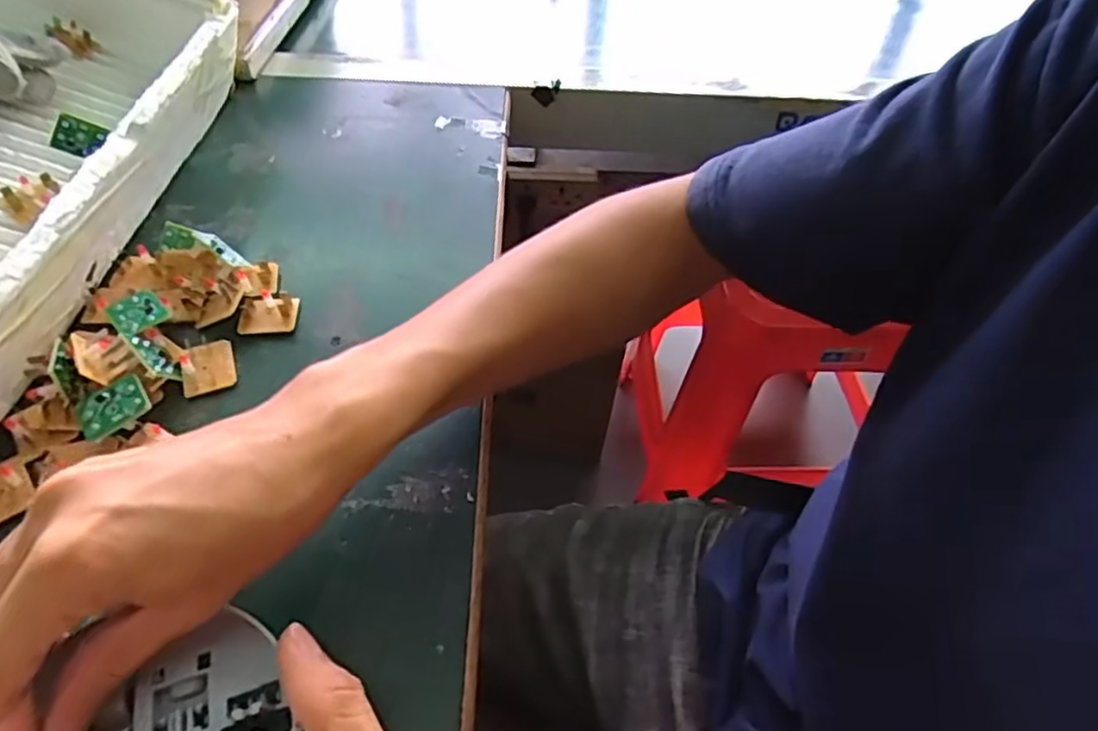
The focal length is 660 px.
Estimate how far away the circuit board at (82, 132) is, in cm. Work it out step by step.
Endpoints: (54, 126), (103, 144)
Physical size ≈ 3.3 cm
Size in the image = √((103 − 54)² + (144 − 126)²) = 52 px
Distance from the camera = focal length × physical size / size in the image = 660 × 3.3 / 52 = 41.9 cm
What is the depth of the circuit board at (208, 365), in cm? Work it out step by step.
Endpoints: (181, 375), (235, 362)
Physical size ≈ 2.9 cm
Size in the image = √((235 − 181)² + (375 − 362)²) = 56 px
Distance from the camera = focal length × physical size / size in the image = 660 × 2.9 / 56 = 34.2 cm
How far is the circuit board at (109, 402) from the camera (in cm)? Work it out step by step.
Endpoints: (79, 428), (147, 390)
Physical size ≈ 3.7 cm
Size in the image = √((147 − 79)² + (428 − 390)²) = 78 px
Distance from the camera = focal length × physical size / size in the image = 660 × 3.7 / 78 = 31.3 cm
